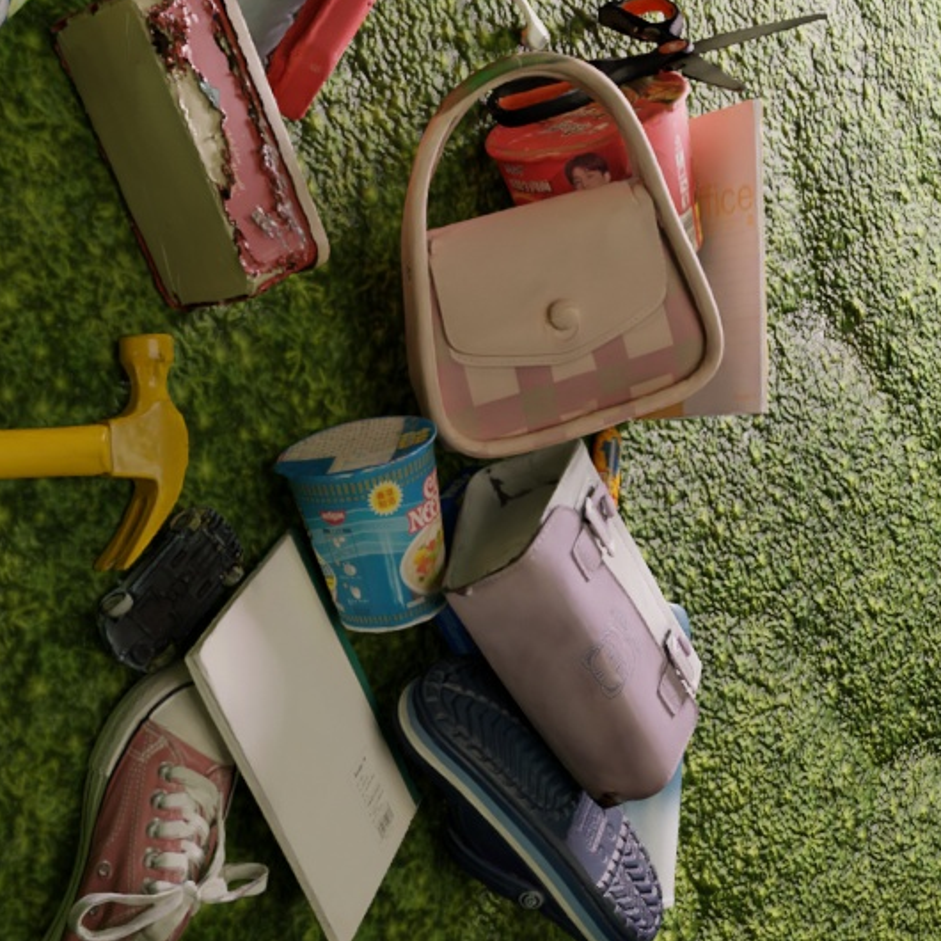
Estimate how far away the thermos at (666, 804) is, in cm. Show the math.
Edges: (683, 607), (662, 902)
Real size parallel to the image plane ~ 21.3 cm
Size in pixels = sqrt((683 - 662)**2 + (902 - 607)**2) = 296 px
Focal length ~ 1630 px
Distance = focal length * real size / size in pixels = 1630 * 21.3 / 296 = 117.3 cm
